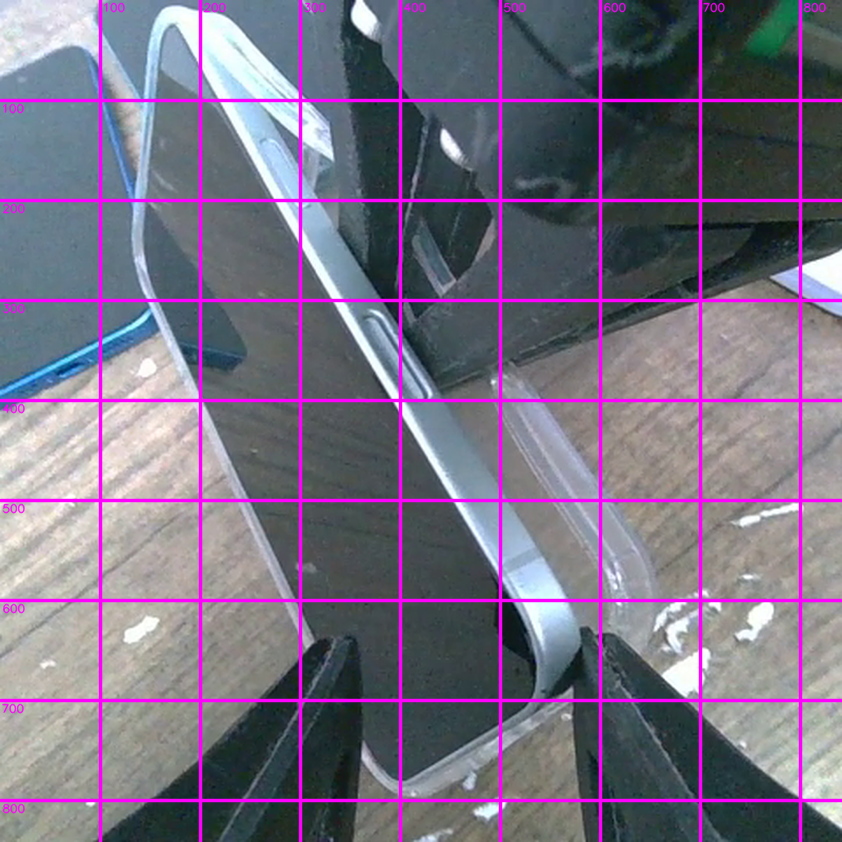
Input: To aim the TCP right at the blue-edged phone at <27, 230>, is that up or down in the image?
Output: up
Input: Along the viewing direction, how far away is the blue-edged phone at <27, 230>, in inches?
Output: about 9.1 inches
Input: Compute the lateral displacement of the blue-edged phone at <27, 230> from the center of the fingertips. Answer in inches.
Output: 5.8 inches to the left
